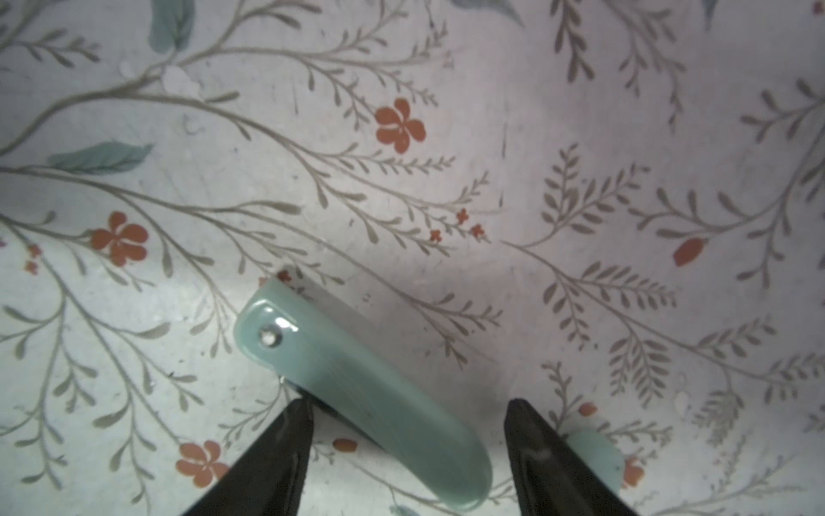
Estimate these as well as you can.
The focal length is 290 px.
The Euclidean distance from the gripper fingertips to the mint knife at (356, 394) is 20 mm.
